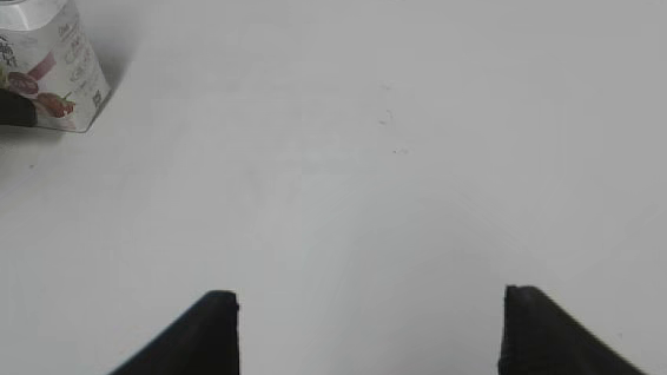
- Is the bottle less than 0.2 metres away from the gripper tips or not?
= no
